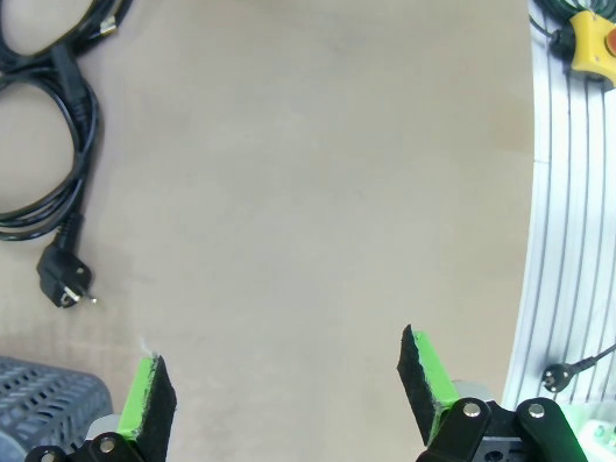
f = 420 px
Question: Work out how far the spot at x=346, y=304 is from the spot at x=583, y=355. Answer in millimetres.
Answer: Roughly 378 millimetres.

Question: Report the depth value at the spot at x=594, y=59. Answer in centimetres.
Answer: Roughly 37.7 centimetres.

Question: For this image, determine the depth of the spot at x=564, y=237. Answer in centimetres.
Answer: Roughly 44.1 centimetres.

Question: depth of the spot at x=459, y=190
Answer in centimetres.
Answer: Roughly 28.9 centimetres.

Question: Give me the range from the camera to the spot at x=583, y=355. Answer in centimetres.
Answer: Roughly 44.5 centimetres.

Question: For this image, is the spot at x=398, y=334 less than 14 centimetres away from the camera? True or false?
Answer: False.

